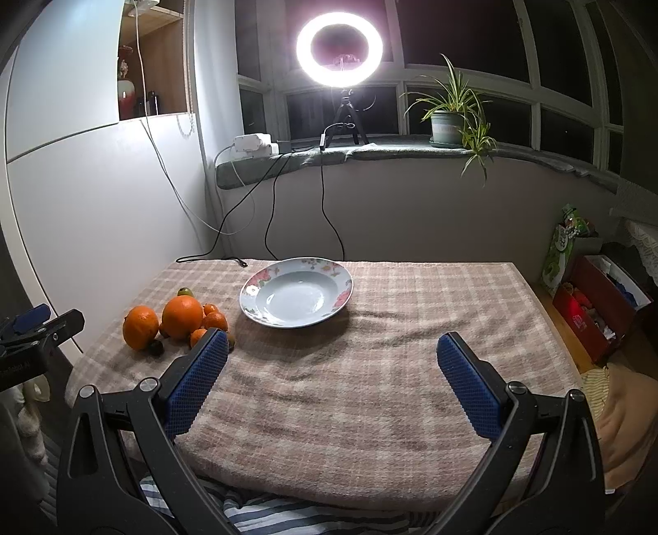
Euclidean the cloth-covered table near (370,391)–the spot at pixel (509,373) (cm) ... 18.7
distance to the spot at pixel (255,310) minus distance to the cloth-covered table near (370,391) (cm) ... 11.7
the spot at pixel (136,236) vs the spot at pixel (357,231) nearer camera ... spot at pixel (136,236)
